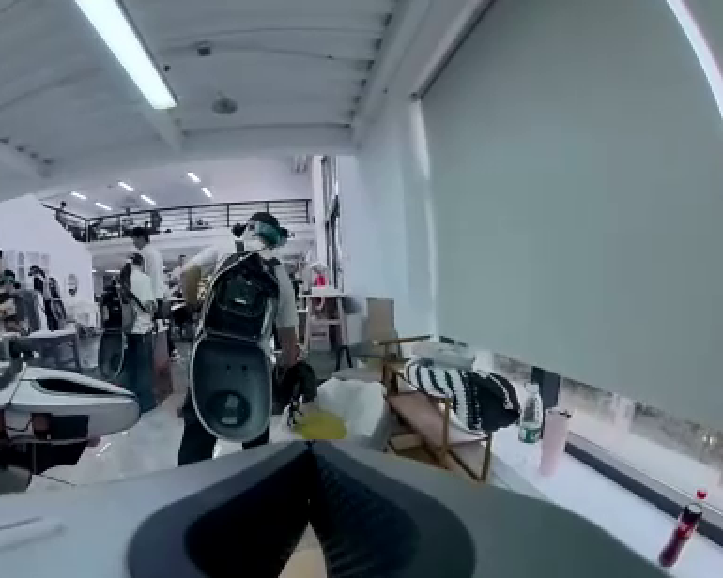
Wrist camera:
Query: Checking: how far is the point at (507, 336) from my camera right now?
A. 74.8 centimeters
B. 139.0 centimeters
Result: B.
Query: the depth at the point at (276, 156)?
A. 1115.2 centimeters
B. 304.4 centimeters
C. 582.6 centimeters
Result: B.
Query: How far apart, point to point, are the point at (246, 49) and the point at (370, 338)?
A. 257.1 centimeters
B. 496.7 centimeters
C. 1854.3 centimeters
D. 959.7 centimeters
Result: A.
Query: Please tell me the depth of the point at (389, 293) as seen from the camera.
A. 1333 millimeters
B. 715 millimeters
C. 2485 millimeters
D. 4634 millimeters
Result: C.
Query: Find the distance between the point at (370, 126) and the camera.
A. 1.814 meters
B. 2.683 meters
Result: B.
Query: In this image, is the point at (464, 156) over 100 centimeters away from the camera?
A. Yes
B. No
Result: A.
